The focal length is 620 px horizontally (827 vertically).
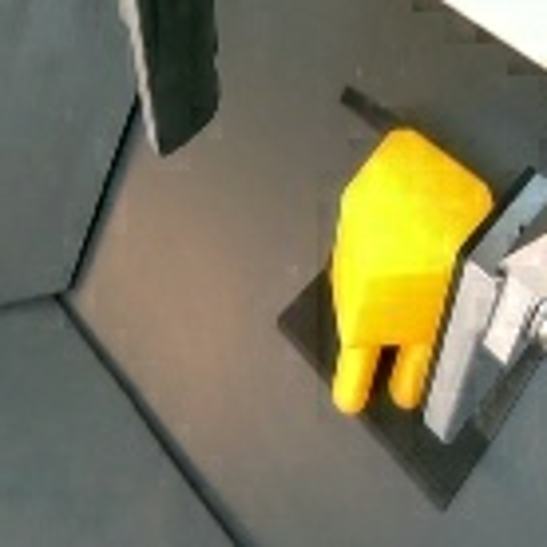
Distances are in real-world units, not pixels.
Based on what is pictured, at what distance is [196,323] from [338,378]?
0.467 feet

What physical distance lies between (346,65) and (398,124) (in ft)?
0.285

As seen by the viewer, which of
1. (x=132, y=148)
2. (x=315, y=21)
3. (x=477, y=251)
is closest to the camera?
(x=477, y=251)

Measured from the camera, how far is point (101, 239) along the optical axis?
0.468 m

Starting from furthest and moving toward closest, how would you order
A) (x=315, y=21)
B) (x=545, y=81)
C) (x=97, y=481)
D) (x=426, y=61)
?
(x=97, y=481) > (x=315, y=21) > (x=426, y=61) > (x=545, y=81)

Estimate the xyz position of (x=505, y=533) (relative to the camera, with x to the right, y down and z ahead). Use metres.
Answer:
(0.125, 0.105, 0.322)

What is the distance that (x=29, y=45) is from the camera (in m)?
0.423

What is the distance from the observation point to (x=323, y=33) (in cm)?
37.6

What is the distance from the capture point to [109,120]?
0.443m

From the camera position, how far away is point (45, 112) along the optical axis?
1.431 ft

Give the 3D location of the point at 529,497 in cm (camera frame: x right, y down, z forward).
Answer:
(13.4, 8.8, 31.6)

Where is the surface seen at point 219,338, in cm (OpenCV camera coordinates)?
(-3.6, 3.3, 41.4)

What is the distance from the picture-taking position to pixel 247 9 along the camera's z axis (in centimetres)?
40.2

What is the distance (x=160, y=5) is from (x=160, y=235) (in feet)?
0.974

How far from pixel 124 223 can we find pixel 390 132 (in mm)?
230

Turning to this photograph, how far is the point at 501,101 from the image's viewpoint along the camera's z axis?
1.070ft

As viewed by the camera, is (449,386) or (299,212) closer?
(449,386)

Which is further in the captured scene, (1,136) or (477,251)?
(1,136)

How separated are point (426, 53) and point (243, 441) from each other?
0.210m

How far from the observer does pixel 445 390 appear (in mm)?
125

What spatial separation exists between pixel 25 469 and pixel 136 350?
0.326ft

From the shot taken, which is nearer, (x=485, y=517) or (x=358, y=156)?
(x=485, y=517)

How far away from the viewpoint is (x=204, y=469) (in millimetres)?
423
